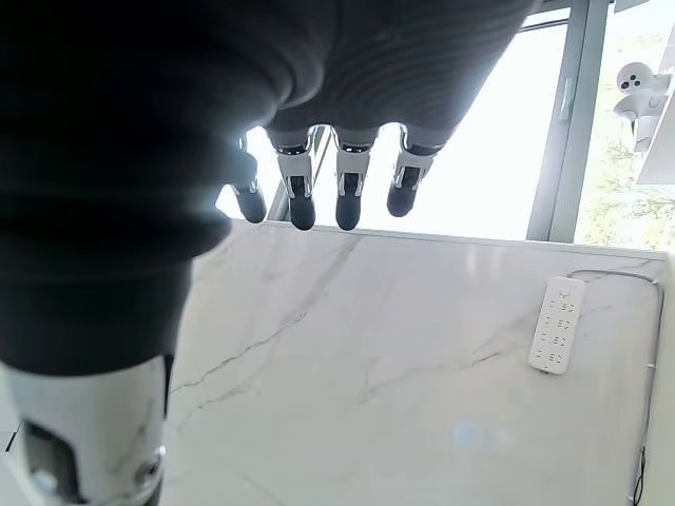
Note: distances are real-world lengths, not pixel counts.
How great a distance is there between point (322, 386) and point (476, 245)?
55.4cm

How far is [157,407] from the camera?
0.062 m

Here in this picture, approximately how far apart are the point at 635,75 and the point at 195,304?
1.325 metres

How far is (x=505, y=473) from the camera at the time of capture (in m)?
0.680

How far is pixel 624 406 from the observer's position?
626 millimetres

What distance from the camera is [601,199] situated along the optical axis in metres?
1.001

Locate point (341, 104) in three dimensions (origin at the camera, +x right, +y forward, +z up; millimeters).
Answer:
(5, 79, 39)

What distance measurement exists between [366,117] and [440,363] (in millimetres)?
817

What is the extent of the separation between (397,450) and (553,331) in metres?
0.437

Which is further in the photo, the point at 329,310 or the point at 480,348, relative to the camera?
the point at 329,310

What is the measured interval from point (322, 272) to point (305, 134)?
2.994ft

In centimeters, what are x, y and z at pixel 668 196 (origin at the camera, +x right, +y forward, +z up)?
(85.9, 80.7, 17.8)

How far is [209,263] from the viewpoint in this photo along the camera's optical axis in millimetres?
1266

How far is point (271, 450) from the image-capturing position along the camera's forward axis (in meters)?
0.915

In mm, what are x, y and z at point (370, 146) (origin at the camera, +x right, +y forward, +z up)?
(21, 136, 50)

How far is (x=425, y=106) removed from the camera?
3.13 inches

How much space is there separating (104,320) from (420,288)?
34.85 inches

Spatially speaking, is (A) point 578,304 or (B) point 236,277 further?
(B) point 236,277

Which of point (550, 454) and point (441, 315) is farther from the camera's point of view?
point (441, 315)

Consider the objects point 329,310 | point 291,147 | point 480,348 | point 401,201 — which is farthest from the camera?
point 329,310

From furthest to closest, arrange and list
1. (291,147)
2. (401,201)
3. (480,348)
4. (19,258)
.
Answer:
(480,348) > (401,201) > (291,147) > (19,258)

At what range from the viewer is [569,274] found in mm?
743

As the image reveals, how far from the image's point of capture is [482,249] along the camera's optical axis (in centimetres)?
84.7
